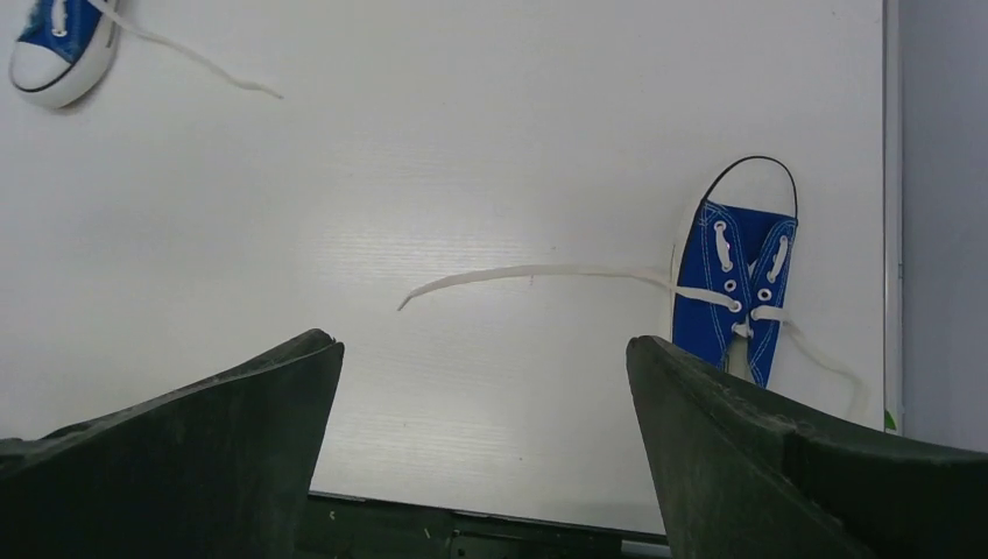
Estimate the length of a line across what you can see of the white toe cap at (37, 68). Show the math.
Physical span ≈ 4.4 cm
Endpoints: (32, 88), (44, 48)
Span in pixels = √((44 - 32)² + (88 - 48)²) = 42 px
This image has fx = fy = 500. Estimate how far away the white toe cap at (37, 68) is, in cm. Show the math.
Distance = focal length × physical span / span in pixels = 500 × 4.4 / 42 = 52.4 cm
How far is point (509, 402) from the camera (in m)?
0.454
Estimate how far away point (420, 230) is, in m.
0.479
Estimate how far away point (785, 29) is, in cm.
45.4
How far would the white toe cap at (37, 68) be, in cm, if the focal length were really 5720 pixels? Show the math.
Distance = focal length × physical span / span in pixels = 5720 × 4.4 / 42 = 599.2 cm
